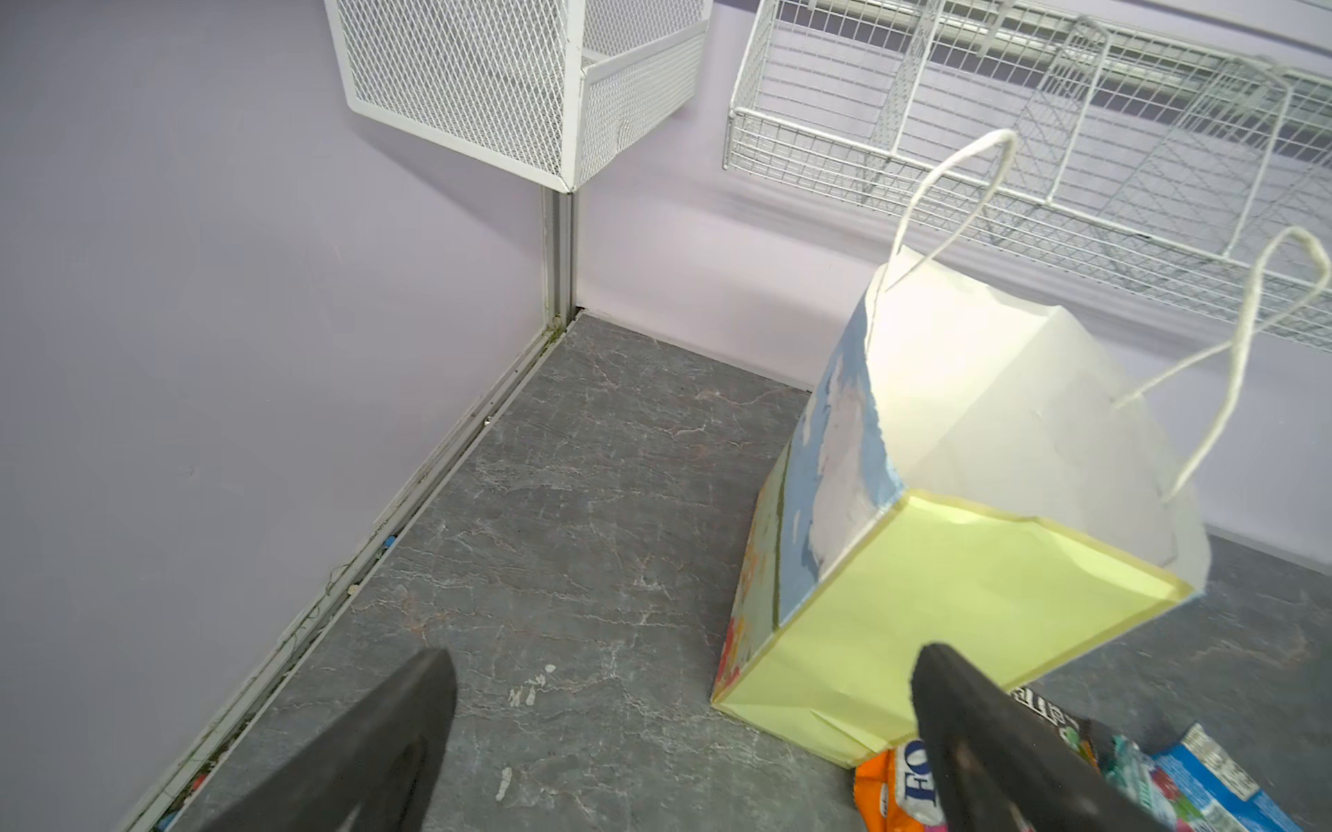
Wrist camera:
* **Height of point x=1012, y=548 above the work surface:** 25.1cm
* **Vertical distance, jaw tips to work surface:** 28.6cm
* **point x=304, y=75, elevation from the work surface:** 29.0cm
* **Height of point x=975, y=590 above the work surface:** 22.4cm
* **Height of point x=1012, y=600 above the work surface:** 22.5cm
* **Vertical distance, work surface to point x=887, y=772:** 2.8cm
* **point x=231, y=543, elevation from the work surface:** 6.9cm
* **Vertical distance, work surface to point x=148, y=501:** 13.0cm
